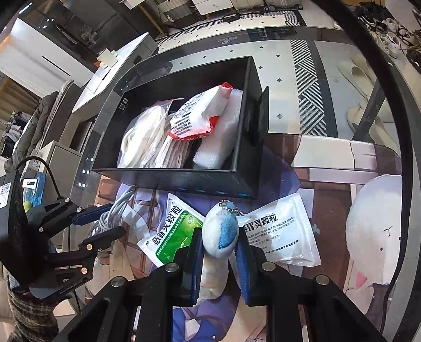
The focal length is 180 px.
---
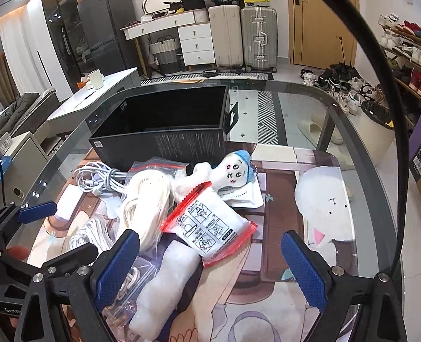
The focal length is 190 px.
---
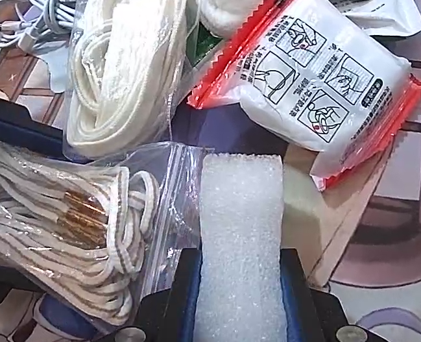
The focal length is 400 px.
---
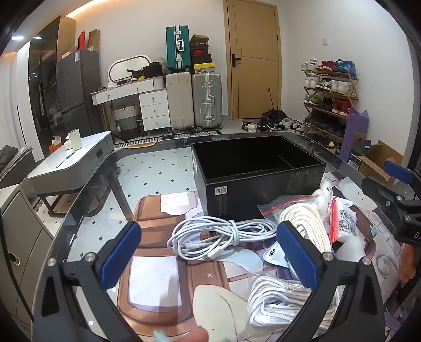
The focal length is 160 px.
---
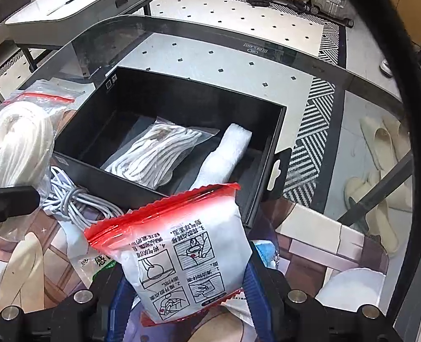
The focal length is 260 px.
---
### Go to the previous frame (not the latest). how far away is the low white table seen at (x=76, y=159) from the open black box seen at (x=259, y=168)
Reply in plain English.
Roughly 35.0 in.

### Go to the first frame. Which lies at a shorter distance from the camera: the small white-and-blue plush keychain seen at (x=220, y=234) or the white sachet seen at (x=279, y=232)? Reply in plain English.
The small white-and-blue plush keychain is closer.

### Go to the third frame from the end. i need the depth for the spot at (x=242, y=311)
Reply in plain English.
3.9 in.

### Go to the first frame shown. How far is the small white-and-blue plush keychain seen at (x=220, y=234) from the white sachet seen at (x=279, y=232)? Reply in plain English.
Looks like 2.6 in.

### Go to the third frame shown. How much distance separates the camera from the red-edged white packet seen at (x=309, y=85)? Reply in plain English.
4.9 in or so.

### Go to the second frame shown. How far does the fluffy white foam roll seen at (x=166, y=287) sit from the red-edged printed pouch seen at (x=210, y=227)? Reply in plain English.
About 2.5 in.

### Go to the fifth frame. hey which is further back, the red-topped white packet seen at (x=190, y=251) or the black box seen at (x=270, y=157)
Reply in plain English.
I think the black box.

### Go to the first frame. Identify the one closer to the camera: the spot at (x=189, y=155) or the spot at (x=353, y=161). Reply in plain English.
The spot at (x=353, y=161) is closest.

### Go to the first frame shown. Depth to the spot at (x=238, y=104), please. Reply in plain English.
6.7 in or so.

